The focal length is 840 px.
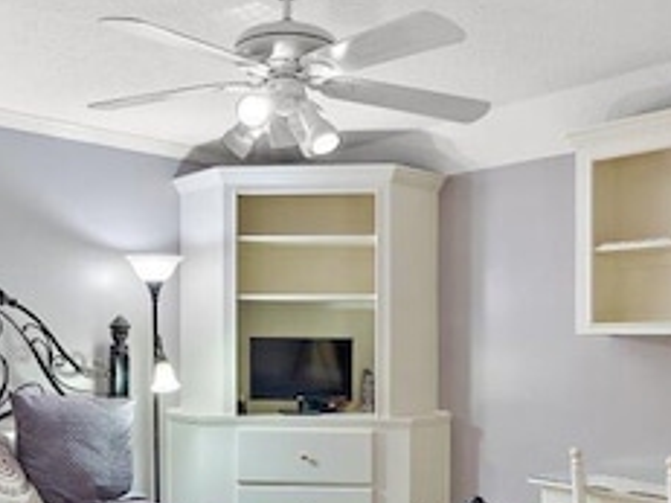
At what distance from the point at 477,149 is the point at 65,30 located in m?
2.24

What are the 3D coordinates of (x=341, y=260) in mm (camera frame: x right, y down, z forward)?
(14, 69, 4845)

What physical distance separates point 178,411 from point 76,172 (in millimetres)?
1371

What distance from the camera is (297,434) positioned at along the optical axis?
425 centimetres

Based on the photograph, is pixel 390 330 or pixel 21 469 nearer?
pixel 21 469

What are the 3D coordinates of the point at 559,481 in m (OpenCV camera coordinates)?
(0.92, 0.97, 3.49)

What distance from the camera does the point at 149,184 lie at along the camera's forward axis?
4655mm

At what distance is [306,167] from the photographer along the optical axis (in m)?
4.47

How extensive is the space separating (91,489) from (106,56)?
5.85ft

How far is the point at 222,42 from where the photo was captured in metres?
3.14

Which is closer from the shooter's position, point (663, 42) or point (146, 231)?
point (663, 42)

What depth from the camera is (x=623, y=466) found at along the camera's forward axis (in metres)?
3.86

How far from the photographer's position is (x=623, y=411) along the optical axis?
3.90 m

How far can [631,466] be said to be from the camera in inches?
151

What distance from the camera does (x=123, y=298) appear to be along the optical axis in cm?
443

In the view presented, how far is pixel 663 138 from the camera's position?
353cm

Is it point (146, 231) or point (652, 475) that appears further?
point (146, 231)

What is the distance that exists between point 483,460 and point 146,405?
6.02 feet

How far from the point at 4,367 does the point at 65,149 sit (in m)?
1.16

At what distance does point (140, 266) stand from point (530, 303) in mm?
1988

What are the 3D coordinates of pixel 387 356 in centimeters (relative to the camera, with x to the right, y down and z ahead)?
(25, 56, 433)
